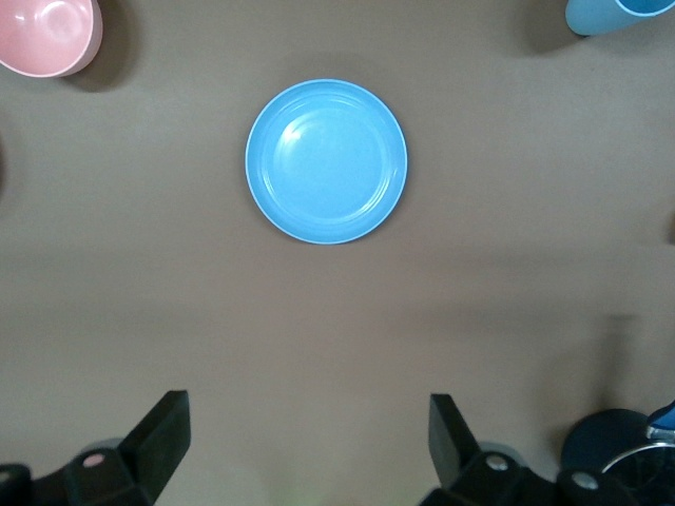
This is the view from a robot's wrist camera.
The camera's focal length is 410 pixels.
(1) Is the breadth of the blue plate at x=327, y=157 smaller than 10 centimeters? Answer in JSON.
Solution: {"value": false}
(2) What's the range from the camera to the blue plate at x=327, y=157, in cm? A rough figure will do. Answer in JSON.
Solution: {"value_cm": 51}
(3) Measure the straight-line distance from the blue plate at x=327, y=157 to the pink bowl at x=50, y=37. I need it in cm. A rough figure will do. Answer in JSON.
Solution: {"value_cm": 36}
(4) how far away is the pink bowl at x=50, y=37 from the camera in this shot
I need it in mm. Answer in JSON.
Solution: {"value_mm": 484}
